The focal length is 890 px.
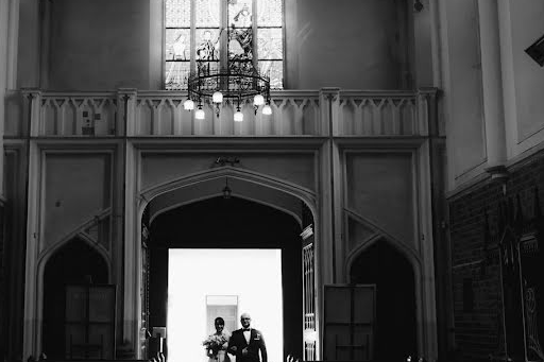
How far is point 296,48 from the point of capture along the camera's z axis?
18.0 metres

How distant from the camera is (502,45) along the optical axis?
12717 mm

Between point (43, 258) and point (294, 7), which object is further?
point (294, 7)

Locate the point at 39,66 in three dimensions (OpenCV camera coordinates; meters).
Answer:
(-4.58, -2.26, 17.24)

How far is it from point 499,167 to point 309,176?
14.3 feet

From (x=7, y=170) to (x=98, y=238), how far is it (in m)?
1.98

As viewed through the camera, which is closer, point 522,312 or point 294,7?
point 522,312

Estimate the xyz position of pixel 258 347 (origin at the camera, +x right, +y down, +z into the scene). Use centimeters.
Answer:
(-20, 242, 1293)

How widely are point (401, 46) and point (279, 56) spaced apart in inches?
96.4

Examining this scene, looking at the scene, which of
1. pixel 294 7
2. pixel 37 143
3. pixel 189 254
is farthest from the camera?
pixel 189 254

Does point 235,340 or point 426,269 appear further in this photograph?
point 426,269

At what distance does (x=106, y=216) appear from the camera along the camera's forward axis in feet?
50.9

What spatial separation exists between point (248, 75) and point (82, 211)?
172 inches

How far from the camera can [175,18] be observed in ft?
60.1

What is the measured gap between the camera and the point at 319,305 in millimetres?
15341

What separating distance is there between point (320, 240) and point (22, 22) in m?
7.06

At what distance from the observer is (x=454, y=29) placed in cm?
1495

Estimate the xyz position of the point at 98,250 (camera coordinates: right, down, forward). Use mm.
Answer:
(-3046, 1212, 15453)

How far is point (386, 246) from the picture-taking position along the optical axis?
53.8 ft

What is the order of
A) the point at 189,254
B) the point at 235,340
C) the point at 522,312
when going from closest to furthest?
the point at 522,312 → the point at 235,340 → the point at 189,254

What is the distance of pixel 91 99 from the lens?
51.8 ft

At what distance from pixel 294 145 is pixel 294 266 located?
4968 mm

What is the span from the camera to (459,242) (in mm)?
14716
